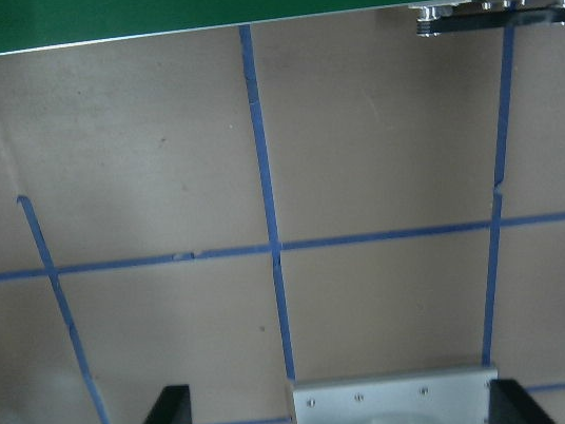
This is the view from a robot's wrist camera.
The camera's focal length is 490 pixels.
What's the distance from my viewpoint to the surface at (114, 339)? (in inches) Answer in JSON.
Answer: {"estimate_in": 22.8}
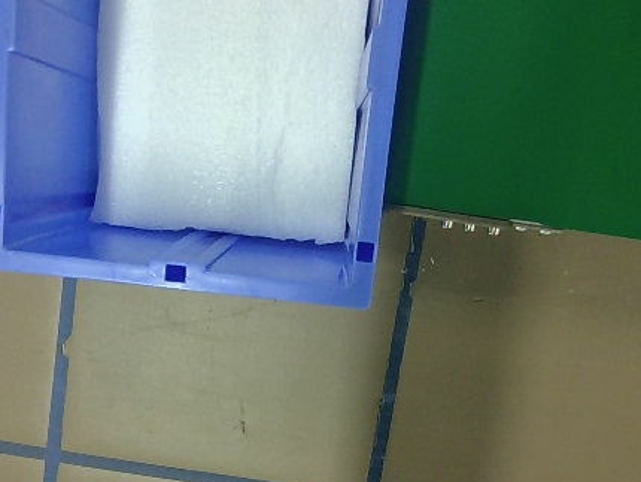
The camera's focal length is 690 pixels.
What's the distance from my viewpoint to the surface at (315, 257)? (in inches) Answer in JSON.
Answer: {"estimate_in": 16.8}
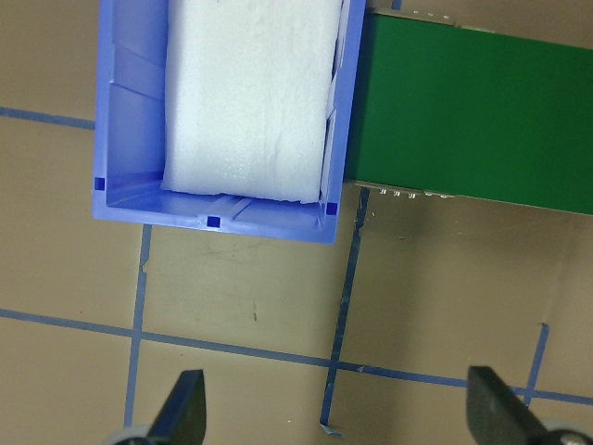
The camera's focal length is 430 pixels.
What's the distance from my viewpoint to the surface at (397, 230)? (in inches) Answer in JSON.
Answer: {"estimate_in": 19.2}
